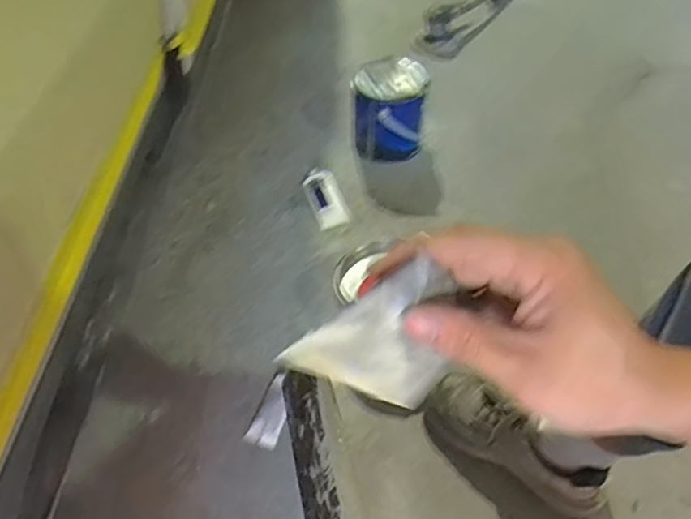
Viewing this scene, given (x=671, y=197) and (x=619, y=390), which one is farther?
(x=671, y=197)

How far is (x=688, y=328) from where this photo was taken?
452 millimetres

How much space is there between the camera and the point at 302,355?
247mm

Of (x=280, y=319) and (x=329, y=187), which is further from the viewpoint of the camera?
(x=329, y=187)

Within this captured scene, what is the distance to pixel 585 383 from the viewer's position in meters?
0.251

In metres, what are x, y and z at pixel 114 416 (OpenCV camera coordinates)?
(-0.329, 0.224, 0.831)

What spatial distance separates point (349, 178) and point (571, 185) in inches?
19.60

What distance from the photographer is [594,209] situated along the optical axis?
125.9 cm

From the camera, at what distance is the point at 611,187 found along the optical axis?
3.923ft

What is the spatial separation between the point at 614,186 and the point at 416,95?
0.460 meters

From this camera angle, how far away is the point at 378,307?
25.3cm

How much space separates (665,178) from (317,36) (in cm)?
88.6

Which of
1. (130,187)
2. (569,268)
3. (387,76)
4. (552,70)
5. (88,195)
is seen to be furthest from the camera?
(552,70)

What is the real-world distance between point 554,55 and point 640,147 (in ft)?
0.859

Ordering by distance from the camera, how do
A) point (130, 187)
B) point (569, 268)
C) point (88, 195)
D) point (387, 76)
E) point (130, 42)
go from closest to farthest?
1. point (569, 268)
2. point (88, 195)
3. point (130, 42)
4. point (130, 187)
5. point (387, 76)

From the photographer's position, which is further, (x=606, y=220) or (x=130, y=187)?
(x=606, y=220)

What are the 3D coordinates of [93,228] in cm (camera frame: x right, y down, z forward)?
(-17.4, -2.2, 40.4)

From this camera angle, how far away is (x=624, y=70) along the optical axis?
114.1 cm

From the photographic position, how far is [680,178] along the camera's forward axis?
1.061 m

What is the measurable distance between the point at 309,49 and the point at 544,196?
0.696 meters

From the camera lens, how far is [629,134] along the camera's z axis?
1122 mm

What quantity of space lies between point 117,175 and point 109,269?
137 mm

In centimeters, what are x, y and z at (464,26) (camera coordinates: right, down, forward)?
(29.5, -58.0, 145.0)
